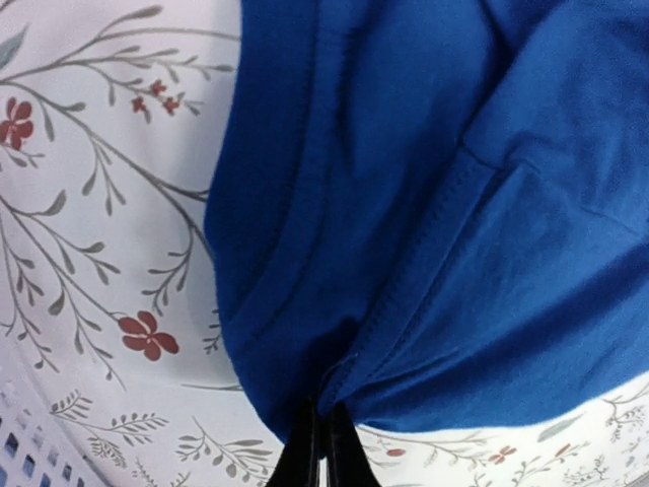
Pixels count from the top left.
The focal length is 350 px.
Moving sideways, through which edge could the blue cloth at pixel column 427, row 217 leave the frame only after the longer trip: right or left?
left
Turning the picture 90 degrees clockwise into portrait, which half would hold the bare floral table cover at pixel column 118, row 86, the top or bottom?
top
